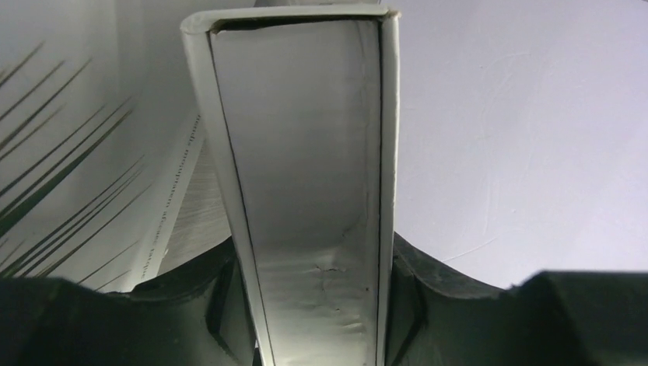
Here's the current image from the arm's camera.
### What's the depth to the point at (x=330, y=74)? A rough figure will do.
About 3 inches

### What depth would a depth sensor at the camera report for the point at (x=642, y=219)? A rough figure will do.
About 22 inches

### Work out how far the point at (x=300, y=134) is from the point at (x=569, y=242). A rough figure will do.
About 27 inches

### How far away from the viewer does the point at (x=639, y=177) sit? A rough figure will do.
About 22 inches

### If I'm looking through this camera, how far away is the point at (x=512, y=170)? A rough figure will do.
About 23 inches

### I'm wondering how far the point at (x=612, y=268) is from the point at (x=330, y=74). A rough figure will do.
About 29 inches

